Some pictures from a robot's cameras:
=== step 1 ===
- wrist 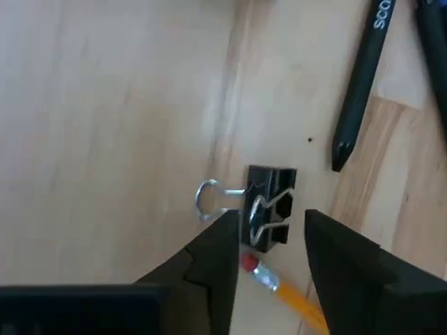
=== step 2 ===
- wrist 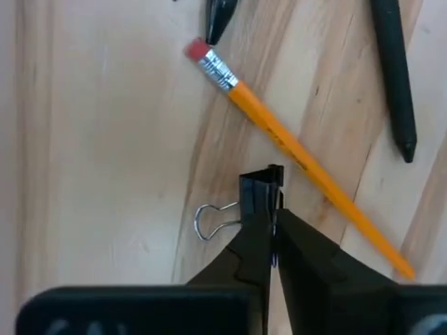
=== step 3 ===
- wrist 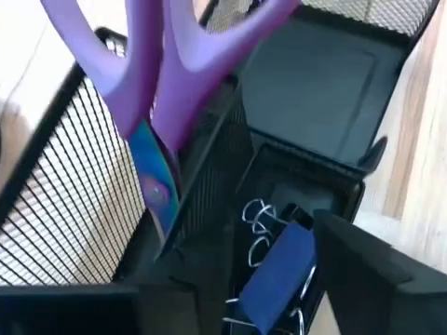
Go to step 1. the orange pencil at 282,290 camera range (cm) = 13
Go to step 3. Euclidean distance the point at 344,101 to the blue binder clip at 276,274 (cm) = 11
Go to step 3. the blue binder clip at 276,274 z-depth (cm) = 15
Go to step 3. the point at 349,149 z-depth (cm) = 18
